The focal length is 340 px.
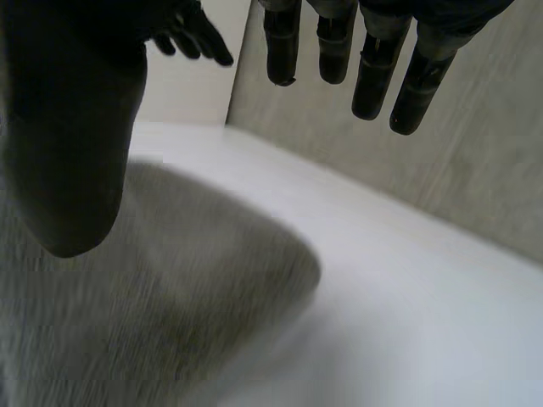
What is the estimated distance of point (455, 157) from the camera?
1.918ft

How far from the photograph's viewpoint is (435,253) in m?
0.472

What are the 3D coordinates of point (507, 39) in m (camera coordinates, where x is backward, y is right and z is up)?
(-0.516, 0.373, 0.251)

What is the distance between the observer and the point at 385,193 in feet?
2.206

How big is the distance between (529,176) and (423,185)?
15.9 cm

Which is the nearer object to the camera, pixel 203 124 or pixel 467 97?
pixel 467 97

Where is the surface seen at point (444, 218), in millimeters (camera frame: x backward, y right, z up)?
(-607, 320, -32)

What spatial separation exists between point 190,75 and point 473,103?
600mm

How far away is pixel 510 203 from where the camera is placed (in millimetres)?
540

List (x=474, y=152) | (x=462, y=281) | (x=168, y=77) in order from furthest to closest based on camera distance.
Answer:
(x=168, y=77) > (x=474, y=152) > (x=462, y=281)

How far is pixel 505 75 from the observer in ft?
1.718

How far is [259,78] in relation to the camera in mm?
857

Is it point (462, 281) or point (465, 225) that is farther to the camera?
point (465, 225)

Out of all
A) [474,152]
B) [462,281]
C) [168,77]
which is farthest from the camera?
[168,77]

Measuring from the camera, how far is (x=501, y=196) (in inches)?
21.51

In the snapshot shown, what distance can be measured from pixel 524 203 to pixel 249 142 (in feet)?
1.851

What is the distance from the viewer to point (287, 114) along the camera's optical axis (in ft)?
2.665

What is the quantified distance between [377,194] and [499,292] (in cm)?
29.6

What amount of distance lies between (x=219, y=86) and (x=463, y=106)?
57.3 cm

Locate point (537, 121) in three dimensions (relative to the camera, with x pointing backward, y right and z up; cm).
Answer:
(-50.5, 41.0, 12.1)

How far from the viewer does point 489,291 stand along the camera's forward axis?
0.412 m

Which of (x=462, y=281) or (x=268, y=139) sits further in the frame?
(x=268, y=139)

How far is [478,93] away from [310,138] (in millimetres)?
342
